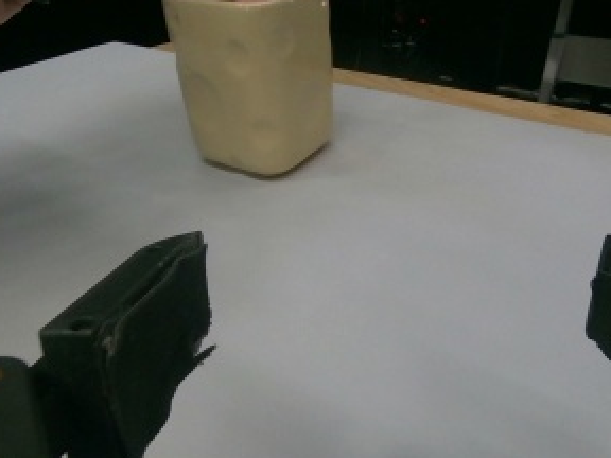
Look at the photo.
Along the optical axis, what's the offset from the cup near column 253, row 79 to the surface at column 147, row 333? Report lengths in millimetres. -196
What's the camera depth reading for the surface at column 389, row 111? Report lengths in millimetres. 403
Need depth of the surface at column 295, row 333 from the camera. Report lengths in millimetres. 206
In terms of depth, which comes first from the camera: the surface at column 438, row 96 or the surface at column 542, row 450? surface at column 542, row 450
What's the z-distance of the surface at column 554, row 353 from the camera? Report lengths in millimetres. 183
